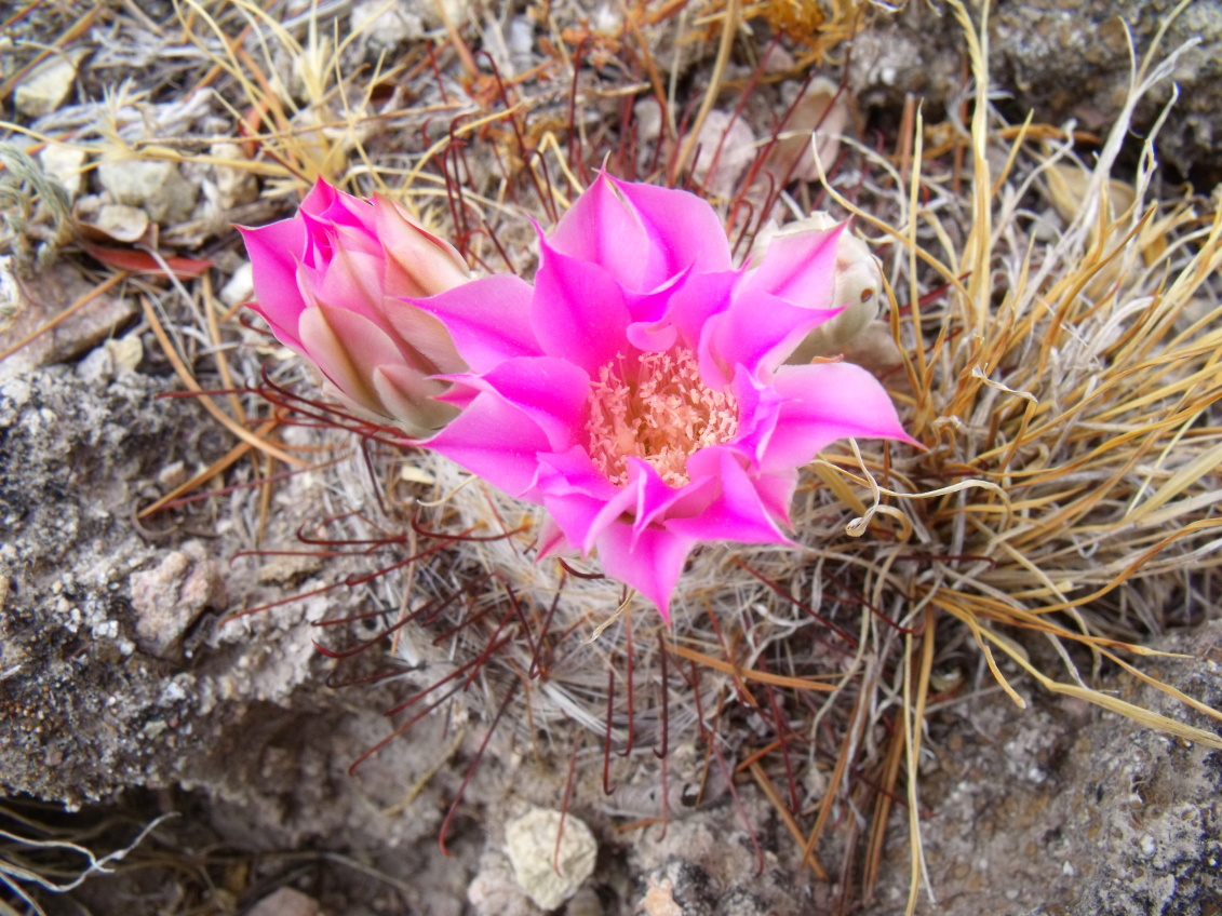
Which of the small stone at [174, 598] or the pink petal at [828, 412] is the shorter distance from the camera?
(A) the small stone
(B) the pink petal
(B) the pink petal

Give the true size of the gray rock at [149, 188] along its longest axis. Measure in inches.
0.4 in.

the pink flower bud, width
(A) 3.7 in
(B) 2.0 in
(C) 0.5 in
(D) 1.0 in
(C) 0.5 in

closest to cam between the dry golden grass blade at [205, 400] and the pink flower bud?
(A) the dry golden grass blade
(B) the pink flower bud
(B) the pink flower bud

